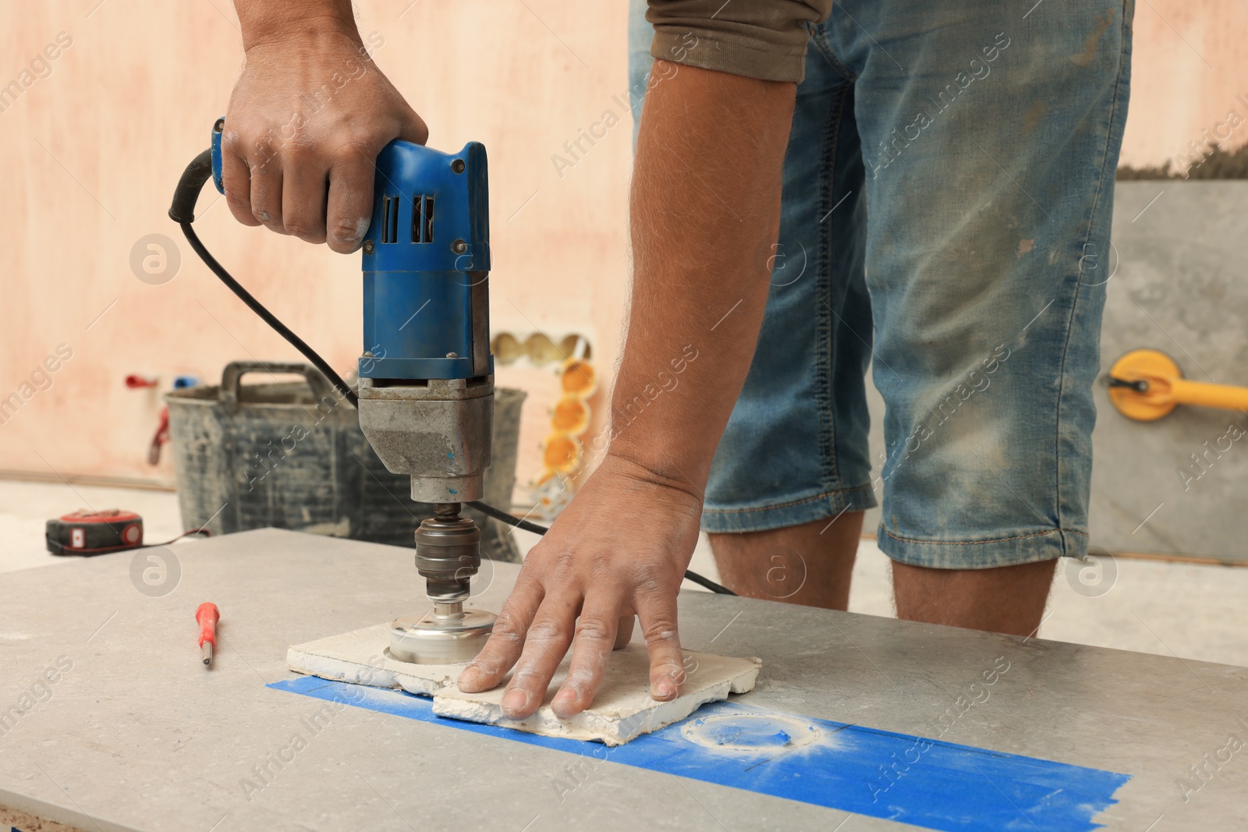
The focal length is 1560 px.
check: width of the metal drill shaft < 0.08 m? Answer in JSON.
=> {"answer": true}
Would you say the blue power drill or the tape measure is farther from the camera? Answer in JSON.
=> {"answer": "tape measure"}
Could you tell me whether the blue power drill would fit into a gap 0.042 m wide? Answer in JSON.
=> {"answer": false}
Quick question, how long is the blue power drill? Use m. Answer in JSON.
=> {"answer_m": 0.292}
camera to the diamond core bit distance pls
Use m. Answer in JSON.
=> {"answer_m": 0.935}
